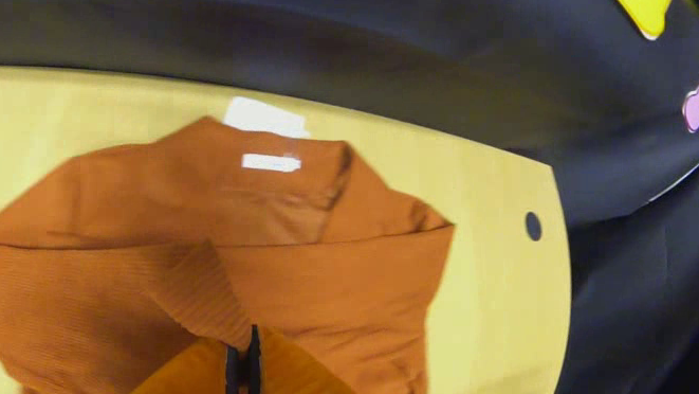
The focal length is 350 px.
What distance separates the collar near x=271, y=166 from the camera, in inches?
around 13.3 inches
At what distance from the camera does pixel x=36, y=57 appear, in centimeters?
around 21.5 centimeters
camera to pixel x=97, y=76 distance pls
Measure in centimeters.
around 27.6 centimeters
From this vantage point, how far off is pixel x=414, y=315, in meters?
around 0.359 meters
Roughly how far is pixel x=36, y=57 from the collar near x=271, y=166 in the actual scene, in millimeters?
around 305 millimeters
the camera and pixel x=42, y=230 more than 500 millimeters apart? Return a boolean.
false
